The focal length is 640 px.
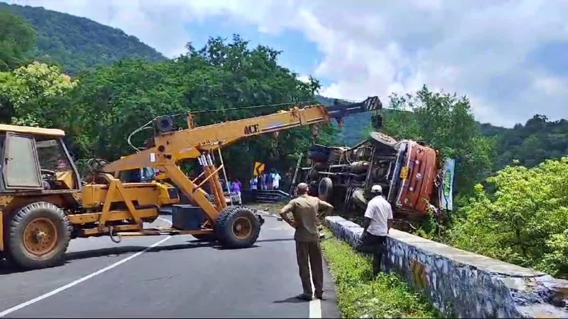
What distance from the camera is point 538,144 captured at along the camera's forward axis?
45.3 m

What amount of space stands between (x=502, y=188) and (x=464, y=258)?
7199 millimetres

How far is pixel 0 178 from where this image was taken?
479 inches

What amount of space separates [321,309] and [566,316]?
2930 millimetres

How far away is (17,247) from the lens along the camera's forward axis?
1205 centimetres

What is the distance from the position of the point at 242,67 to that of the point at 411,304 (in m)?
31.7

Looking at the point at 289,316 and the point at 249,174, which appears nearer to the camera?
the point at 289,316

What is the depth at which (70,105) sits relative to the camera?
3788 centimetres

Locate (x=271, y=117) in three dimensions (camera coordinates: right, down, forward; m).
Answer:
(-0.35, -1.18, 17.98)

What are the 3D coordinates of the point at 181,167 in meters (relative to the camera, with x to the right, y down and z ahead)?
(-2.85, 0.22, 17.78)

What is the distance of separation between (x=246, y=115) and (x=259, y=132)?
57.1 feet

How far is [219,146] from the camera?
17.0 m

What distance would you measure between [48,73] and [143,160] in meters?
31.5

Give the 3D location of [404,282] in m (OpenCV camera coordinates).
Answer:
(1.75, 1.78, 9.32)

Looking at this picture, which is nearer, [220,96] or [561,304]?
[561,304]

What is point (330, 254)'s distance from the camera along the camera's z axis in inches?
526

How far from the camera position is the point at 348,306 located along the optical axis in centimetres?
796

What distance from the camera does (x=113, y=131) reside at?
34250 mm

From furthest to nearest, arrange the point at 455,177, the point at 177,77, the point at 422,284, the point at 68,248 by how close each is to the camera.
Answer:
the point at 177,77
the point at 455,177
the point at 68,248
the point at 422,284

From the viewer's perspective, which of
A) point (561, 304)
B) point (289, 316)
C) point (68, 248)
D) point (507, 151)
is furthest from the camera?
point (507, 151)

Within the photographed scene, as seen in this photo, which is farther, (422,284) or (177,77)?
(177,77)

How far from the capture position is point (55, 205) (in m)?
13.5

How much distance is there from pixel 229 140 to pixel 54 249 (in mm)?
5723
